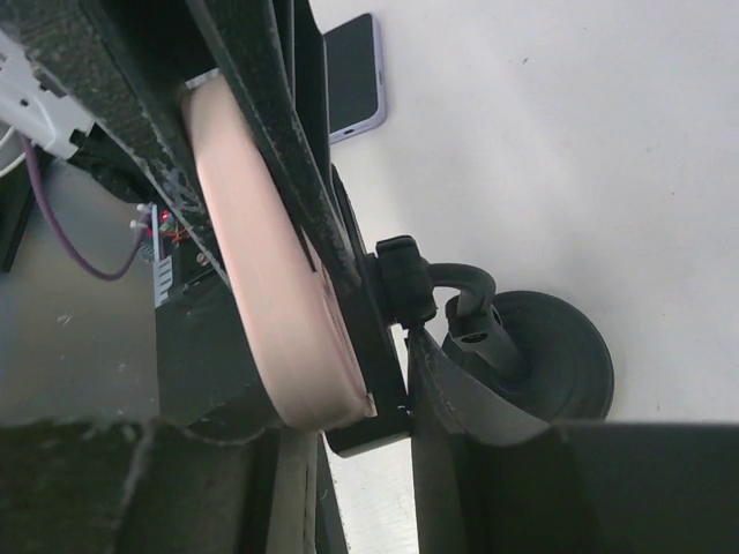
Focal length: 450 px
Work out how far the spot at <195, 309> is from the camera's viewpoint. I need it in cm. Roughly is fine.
45 centimeters
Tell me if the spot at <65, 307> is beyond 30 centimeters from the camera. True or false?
True
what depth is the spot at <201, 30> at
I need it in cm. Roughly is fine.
7 centimeters
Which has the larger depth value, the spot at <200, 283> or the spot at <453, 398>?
The spot at <200, 283>
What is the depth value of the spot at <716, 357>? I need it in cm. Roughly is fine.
26 centimeters
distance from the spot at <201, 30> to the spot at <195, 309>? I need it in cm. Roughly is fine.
41 centimeters
